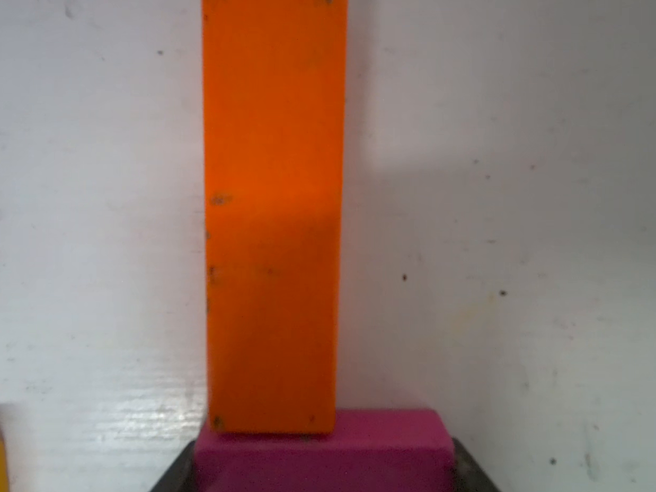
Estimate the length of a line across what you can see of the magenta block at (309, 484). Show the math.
Physical size ≈ 5.7 cm
Endpoints: (197, 486), (452, 482)
Size in pixels = √((452 − 197)² + (486 − 482)²) = 255 px
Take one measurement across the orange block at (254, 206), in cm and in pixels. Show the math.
Physical size ≈ 2.8 cm
Endpoints: (205, 206), (340, 208)
Size in pixels = √((340 − 205)² + (208 − 206)²) = 135 px
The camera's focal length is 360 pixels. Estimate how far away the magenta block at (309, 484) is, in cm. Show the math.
Distance from the camera = focal length × physical size / size in pixels = 360 × 5.7 / 255 = 8.0 cm
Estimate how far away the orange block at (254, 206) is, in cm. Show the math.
Distance from the camera = focal length × physical size / size in pixels = 360 × 2.8 / 135 = 7.5 cm
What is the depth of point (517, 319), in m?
0.091
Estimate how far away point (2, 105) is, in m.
0.081
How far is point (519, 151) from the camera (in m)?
0.086
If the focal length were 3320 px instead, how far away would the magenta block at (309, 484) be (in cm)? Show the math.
Distance from the camera = focal length × physical size / size in pixels = 3320 × 5.7 / 255 = 74.2 cm
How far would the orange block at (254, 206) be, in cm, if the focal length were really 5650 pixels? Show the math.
Distance from the camera = focal length × physical size / size in pixels = 5650 × 2.8 / 135 = 117.2 cm
